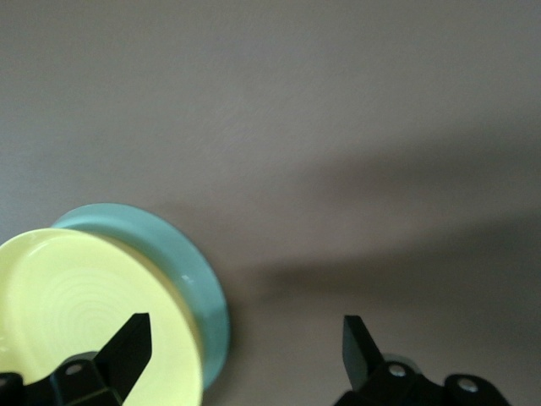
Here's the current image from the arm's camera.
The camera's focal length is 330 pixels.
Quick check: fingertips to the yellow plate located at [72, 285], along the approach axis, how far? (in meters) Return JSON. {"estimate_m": 0.08}
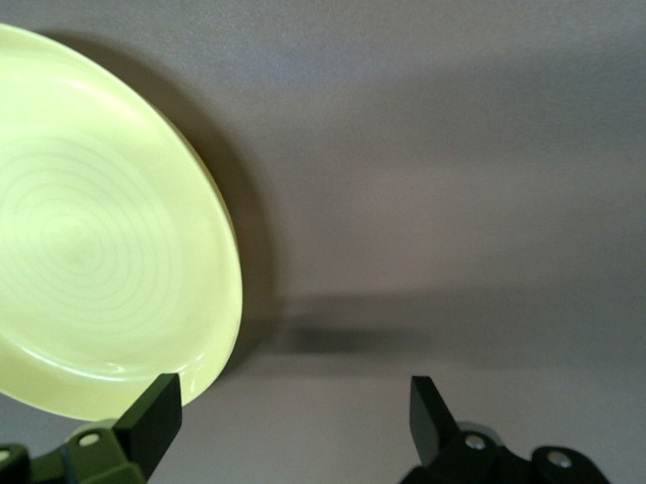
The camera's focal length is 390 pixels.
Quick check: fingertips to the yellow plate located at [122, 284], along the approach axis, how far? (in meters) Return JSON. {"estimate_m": 0.03}
